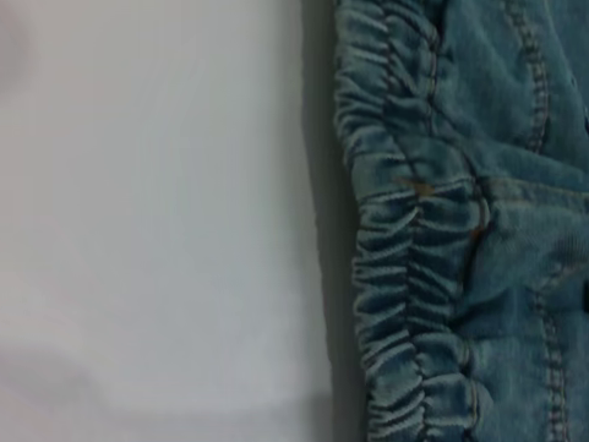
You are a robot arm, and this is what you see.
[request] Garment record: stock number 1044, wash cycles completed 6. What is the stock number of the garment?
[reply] Stock number 1044
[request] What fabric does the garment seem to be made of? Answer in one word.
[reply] Denim
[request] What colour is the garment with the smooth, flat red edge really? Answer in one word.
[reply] Blue
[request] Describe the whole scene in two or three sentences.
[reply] A blue denim garment with a gathered, elasticated edge lies along the right side of the view. The rest of the picture is mostly a plain, pale surface with soft shadows. The image is somewhat blurry.
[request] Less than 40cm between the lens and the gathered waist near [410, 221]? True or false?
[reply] True
